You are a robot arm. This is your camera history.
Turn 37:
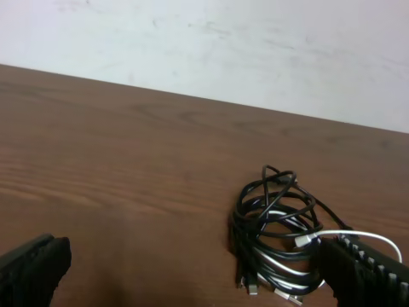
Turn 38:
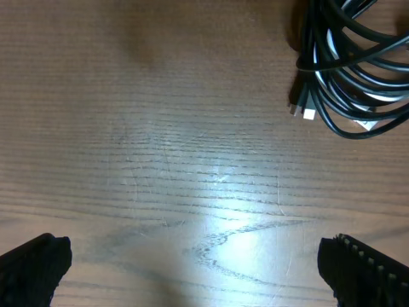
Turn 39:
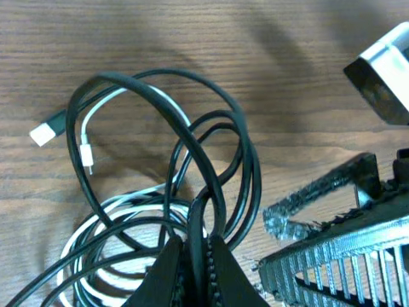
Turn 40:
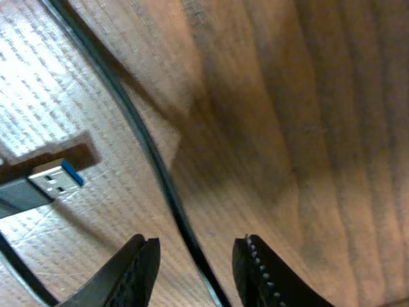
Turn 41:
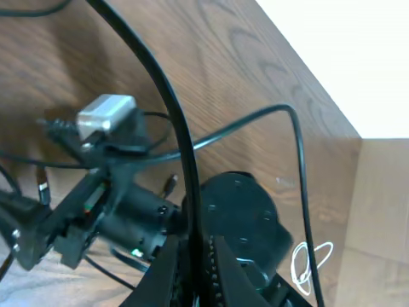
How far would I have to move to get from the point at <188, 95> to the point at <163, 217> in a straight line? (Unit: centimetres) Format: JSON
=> {"answer_cm": 24.9}
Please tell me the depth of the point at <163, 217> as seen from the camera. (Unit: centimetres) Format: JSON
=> {"answer_cm": 23.0}
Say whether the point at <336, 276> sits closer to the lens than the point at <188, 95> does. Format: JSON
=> {"answer": false}
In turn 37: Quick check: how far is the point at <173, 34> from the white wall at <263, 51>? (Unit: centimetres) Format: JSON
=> {"answer_cm": 18.2}
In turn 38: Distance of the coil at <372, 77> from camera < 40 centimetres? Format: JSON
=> {"answer": true}
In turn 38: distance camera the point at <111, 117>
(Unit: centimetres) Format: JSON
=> {"answer_cm": 20.2}
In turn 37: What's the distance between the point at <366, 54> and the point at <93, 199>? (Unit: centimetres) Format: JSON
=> {"answer_cm": 59.5}
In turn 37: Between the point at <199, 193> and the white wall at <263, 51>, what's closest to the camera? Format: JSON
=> {"answer": "point at <199, 193>"}
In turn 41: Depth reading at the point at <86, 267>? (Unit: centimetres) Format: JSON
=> {"answer_cm": 32.9}
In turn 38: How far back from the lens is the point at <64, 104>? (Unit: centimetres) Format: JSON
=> {"answer_cm": 19.9}
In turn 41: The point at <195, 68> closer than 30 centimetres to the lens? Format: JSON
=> {"answer": false}
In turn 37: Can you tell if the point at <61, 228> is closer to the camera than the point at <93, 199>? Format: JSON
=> {"answer": true}
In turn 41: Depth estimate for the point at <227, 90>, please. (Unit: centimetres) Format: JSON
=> {"answer_cm": 49.7}
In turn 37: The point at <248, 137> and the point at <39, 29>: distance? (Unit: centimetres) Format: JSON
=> {"answer_cm": 44.1}
